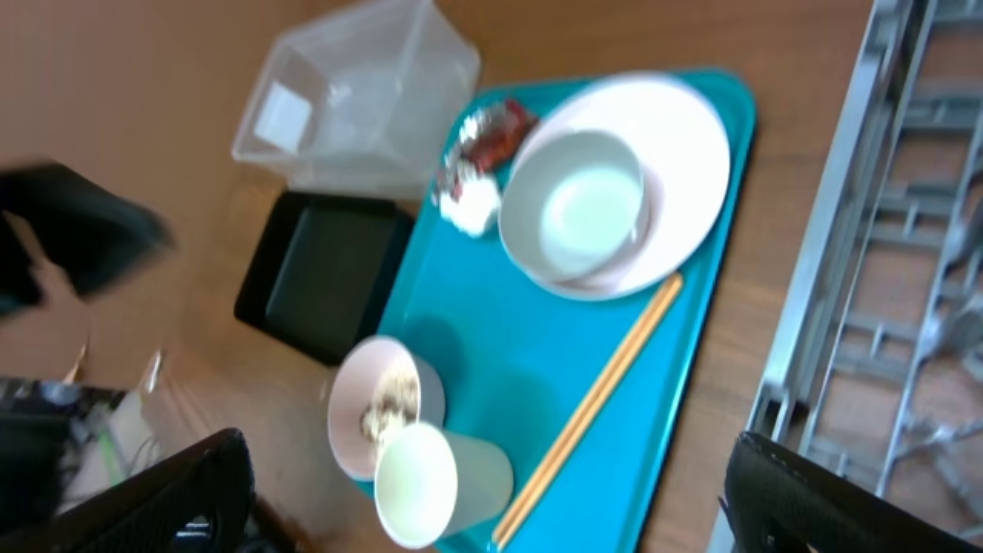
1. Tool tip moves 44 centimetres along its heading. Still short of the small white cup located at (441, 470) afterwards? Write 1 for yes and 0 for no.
0
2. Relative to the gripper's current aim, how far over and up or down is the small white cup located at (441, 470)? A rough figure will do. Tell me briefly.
Jog 3 centimetres left and 19 centimetres down.
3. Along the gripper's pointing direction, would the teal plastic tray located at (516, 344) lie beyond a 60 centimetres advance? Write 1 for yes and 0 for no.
0
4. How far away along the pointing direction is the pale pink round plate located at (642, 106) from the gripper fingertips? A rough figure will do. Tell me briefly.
35 centimetres or so.
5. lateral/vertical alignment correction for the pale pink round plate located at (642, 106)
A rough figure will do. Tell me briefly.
Approximately 12 centimetres right and 3 centimetres up.
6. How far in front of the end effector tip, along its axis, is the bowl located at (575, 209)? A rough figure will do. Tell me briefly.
33 centimetres in the pointing direction.
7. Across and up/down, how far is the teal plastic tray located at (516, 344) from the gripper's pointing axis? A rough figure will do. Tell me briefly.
You'd move 2 centimetres right and 16 centimetres down.
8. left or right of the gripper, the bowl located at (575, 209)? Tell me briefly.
Right.
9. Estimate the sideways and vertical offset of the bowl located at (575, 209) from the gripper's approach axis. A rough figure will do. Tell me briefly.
It's 7 centimetres right and 5 centimetres down.
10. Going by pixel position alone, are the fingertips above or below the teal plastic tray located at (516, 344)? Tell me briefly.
In the frame, the fingertips are below the teal plastic tray located at (516, 344).
